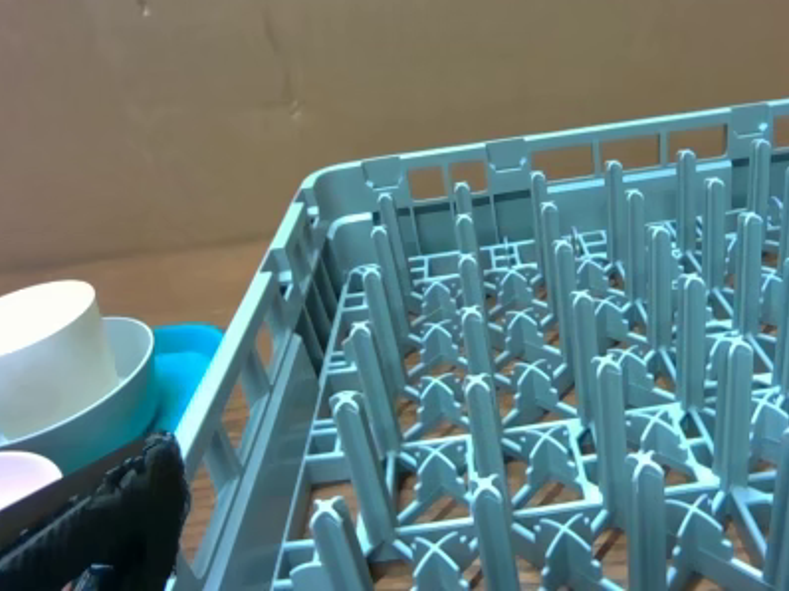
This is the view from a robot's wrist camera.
Panning which way, right or left, would be a mistake if you want the cup centred in the shot?
Answer:
right
Which side edge of the frame is the cup closest to: right or left?
Answer:
left
